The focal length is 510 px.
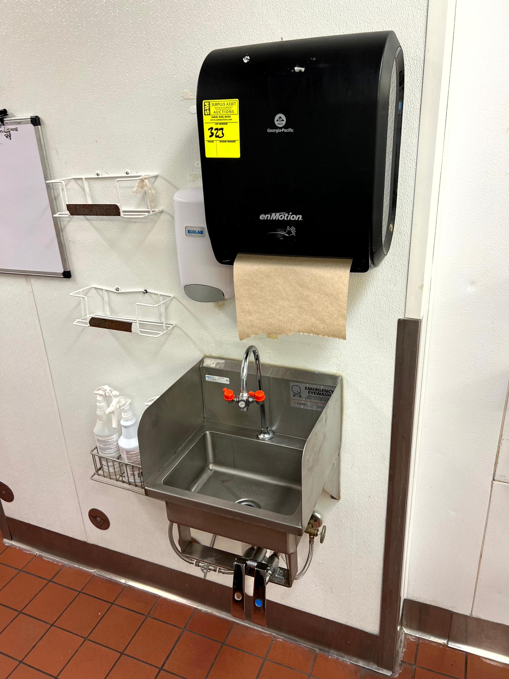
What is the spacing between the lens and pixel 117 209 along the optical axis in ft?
4.63

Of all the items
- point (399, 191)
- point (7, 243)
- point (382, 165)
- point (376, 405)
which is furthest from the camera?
point (7, 243)

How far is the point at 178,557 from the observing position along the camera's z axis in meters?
1.89

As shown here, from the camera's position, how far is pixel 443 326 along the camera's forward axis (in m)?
1.36

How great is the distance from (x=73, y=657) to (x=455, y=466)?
1431 millimetres

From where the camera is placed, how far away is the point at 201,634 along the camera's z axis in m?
1.81

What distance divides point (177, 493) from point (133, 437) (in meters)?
0.37

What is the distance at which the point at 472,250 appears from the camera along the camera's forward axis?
4.16 feet

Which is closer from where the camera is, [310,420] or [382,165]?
[382,165]

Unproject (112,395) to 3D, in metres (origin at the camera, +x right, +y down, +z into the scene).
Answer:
(-0.47, 0.18, 1.68)

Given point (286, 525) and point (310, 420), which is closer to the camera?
point (286, 525)

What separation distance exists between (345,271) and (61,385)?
1173 millimetres

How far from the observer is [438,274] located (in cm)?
131

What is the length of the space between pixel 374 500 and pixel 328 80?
1106 mm

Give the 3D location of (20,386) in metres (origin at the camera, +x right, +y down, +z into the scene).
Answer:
(-0.87, 0.17, 1.90)

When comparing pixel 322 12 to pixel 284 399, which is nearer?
pixel 322 12

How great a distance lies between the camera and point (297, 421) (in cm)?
146

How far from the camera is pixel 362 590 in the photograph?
1608 millimetres

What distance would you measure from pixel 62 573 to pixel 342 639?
1156 millimetres

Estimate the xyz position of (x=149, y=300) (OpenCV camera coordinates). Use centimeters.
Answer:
(-32, -12, 154)

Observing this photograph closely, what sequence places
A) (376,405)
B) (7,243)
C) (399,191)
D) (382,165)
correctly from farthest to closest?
(7,243), (376,405), (399,191), (382,165)

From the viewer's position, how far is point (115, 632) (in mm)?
1830

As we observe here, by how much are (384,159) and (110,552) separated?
179 centimetres
